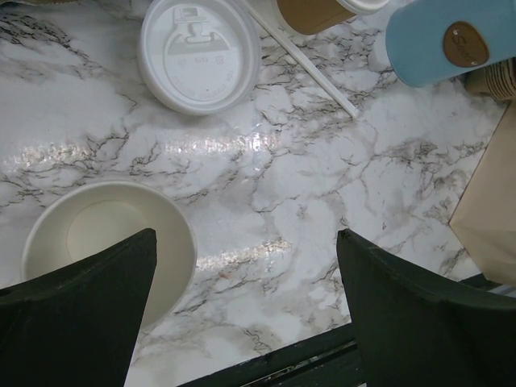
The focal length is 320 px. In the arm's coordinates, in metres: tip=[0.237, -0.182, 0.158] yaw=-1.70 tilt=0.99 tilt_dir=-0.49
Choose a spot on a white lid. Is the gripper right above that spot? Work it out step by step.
White lid: at (199, 52)
Where the gripper would land: (173, 221)
Error right in the image ≈ 0.009 m
Error up in the image ≈ 0.134 m
Image right, in the arm's axes = (cos(yaw), sin(yaw)) = (cos(-1.70), sin(-1.70)) = (-0.129, -0.992)
Image up, in the arm's axes = (-sin(yaw), cos(yaw)) = (0.992, -0.129)
Move = error right × image right + error up × image up = 0.009 × (-0.129, -0.992) + 0.134 × (0.992, -0.129) = (0.132, -0.026) m
Target = tip + move = (0.237, -0.182) + (0.132, -0.026) = (0.369, -0.208) m
Distance to move = √(0.132² + (-0.026)²) = 0.135 m
Lined up (within 0.02 m)? 0.135 ≥ 0.02, so no
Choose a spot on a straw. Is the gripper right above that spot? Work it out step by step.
Straw: at (276, 34)
Where the gripper would land: (173, 221)
Error right in the image ≈ 0.100 m
Error up in the image ≈ 0.188 m
Image right, in the arm's axes = (cos(yaw), sin(yaw)) = (cos(-1.70), sin(-1.70)) = (-0.129, -0.992)
Image up, in the arm's axes = (-sin(yaw), cos(yaw)) = (0.992, -0.129)
Move = error right × image right + error up × image up = 0.100 × (-0.129, -0.992) + 0.188 × (0.992, -0.129) = (0.174, -0.123) m
Target = tip + move = (0.237, -0.182) + (0.174, -0.123) = (0.411, -0.305) m
Distance to move = √(0.174² + (-0.123)²) = 0.213 m
Lined up (within 0.02 m)? 0.213 ≥ 0.02, so no
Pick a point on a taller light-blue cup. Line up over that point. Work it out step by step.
Taller light-blue cup: at (438, 39)
Where the gripper would land: (173, 221)
Error right in the image ≈ 0.269 m
Error up in the image ≈ 0.196 m
Image right, in the arm's axes = (cos(yaw), sin(yaw)) = (cos(-1.70), sin(-1.70)) = (-0.129, -0.992)
Image up, in the arm's axes = (-sin(yaw), cos(yaw)) = (0.992, -0.129)
Move = error right × image right + error up × image up = 0.269 × (-0.129, -0.992) + 0.196 × (0.992, -0.129) = (0.160, -0.292) m
Target = tip + move = (0.237, -0.182) + (0.160, -0.292) = (0.397, -0.474) m
Distance to move = √(0.160² + (-0.292)²) = 0.333 m
Lined up before the move (within 0.02 m)? 0.333 ≥ 0.02, so no
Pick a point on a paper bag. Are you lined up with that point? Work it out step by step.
Paper bag: at (482, 222)
Where the gripper would land: (173, 221)
Error right in the image ≈ 0.411 m
Error up in the image ≈ -0.010 m
Image right, in the arm's axes = (cos(yaw), sin(yaw)) = (cos(-1.70), sin(-1.70)) = (-0.129, -0.992)
Image up, in the arm's axes = (-sin(yaw), cos(yaw)) = (0.992, -0.129)
Move = error right × image right + error up × image up = 0.411 × (-0.129, -0.992) + (-0.010) × (0.992, -0.129) = (-0.063, -0.406) m
Target = tip + move = (0.237, -0.182) + (-0.063, -0.406) = (0.174, -0.588) m
Distance to move = √((-0.063)² + (-0.406)²) = 0.411 m
Lined up (within 0.02 m)? 0.411 ≥ 0.02, so no
